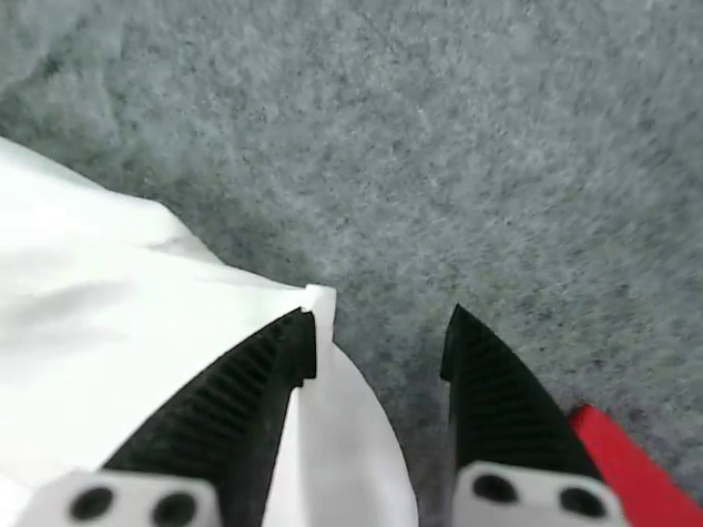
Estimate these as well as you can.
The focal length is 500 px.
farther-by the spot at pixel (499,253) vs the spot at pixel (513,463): 73 mm
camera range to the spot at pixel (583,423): 164 mm
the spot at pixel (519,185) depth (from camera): 148 mm
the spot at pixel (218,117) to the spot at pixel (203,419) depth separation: 46 mm
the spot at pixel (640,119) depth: 144 mm
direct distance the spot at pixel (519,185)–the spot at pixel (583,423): 80 mm
